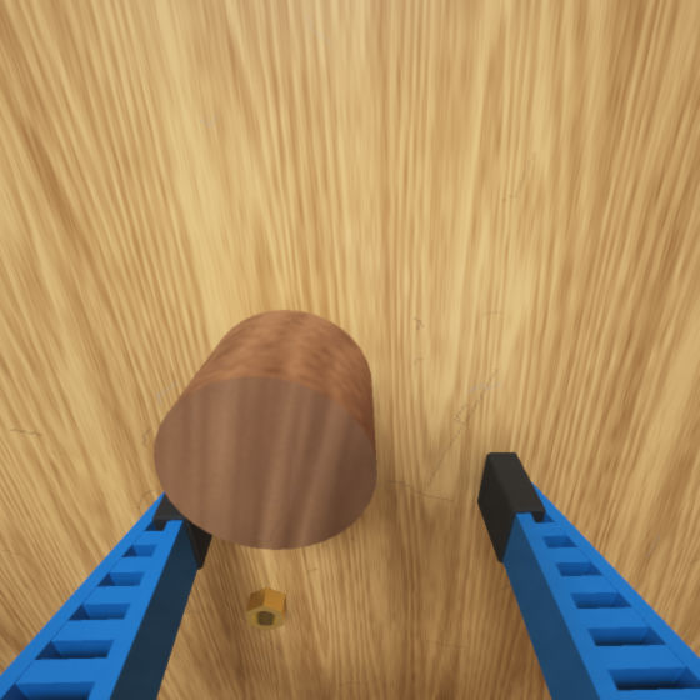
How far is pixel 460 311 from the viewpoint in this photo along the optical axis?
100 millimetres

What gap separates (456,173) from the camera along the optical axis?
8.7cm

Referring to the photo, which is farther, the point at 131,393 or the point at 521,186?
the point at 131,393

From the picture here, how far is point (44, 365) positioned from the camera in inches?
4.30

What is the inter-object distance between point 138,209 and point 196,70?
0.031 meters

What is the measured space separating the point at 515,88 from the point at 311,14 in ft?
0.135

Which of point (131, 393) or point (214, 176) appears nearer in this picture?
point (214, 176)

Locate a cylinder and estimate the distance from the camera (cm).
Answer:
(273, 435), 7.6 cm

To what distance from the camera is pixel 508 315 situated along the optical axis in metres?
0.101

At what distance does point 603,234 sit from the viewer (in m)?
0.092

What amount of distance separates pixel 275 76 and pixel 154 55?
0.077 ft

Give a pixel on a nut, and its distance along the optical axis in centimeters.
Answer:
(270, 604), 14.3 centimeters

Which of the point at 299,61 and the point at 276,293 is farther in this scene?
the point at 276,293

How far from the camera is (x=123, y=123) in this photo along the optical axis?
8.4 cm

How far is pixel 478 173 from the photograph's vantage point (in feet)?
0.285

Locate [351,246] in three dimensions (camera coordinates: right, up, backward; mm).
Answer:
(0, 24, -94)

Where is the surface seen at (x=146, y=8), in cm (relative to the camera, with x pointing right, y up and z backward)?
(-3.8, 6.3, -7.6)

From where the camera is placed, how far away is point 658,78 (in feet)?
0.259
